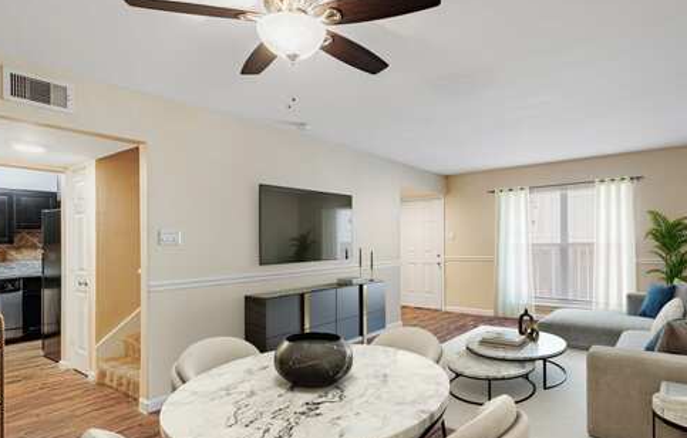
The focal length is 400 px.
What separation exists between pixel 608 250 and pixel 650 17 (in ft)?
13.2

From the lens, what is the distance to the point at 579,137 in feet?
14.1

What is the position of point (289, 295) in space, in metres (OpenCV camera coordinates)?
(-0.49, 0.72, 3.76)

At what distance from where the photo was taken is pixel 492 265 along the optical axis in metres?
6.32

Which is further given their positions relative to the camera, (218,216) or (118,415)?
(218,216)

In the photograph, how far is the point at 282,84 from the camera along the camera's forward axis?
3.02 metres

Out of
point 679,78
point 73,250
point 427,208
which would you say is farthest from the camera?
point 427,208

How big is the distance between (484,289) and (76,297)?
551 centimetres

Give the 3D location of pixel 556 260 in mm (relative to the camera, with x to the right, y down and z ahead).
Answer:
(3274, 650, 5809)

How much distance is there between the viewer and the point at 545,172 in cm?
582

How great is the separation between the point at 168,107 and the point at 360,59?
78.9 inches

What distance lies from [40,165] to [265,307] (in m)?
3.01

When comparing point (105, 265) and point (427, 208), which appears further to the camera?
point (427, 208)

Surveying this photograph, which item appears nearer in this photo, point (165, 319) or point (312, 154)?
point (165, 319)

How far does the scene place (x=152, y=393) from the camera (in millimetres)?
3130

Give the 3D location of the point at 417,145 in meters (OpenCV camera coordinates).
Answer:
(0.91, -0.87, 4.79)

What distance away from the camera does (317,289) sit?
4.08 meters

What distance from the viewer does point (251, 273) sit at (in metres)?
3.85

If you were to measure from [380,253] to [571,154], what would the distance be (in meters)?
2.88

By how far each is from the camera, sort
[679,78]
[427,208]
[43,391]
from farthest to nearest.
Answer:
1. [427,208]
2. [43,391]
3. [679,78]

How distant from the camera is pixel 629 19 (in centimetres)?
202

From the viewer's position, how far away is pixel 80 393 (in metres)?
3.54

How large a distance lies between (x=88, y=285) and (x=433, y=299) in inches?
200
